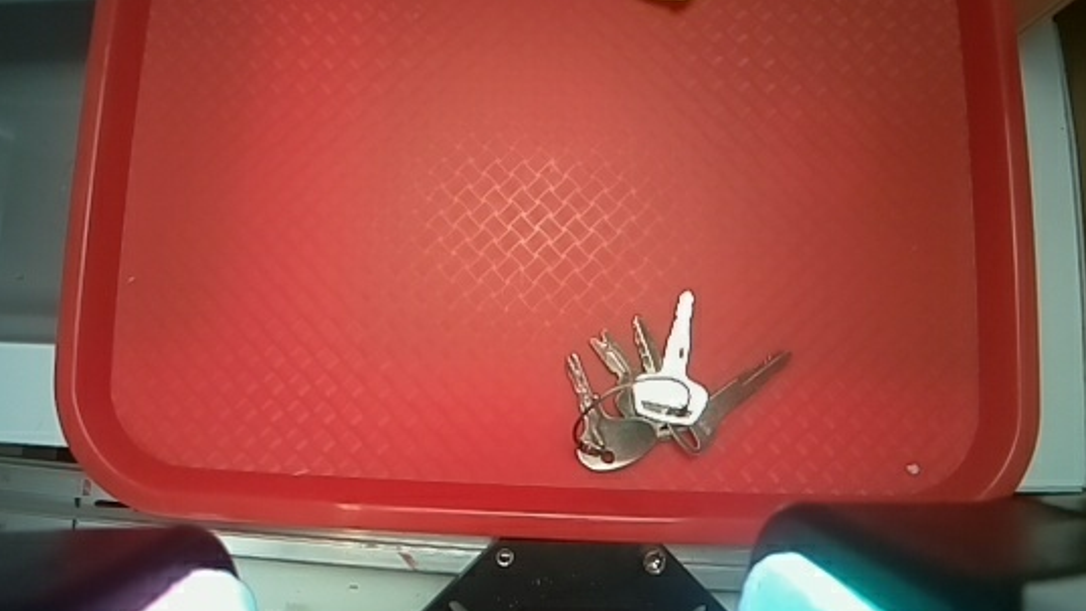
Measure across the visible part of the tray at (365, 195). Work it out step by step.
True span ≈ 42.8 cm
Edge pixels: (75, 173), (1027, 208)
Apparent span = √((1027 − 75)² + (208 − 173)²) = 953 px
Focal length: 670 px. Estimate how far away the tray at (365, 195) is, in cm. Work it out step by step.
Distance from the camera = focal length × true span ÷ apparent span = 670 × 42.8 ÷ 953 = 30.1 cm
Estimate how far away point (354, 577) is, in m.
0.296
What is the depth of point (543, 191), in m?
0.296
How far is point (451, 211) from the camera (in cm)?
29.6
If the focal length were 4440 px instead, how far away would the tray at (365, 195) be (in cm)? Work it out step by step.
Distance from the camera = focal length × true span ÷ apparent span = 4440 × 42.8 ÷ 953 = 199.4 cm
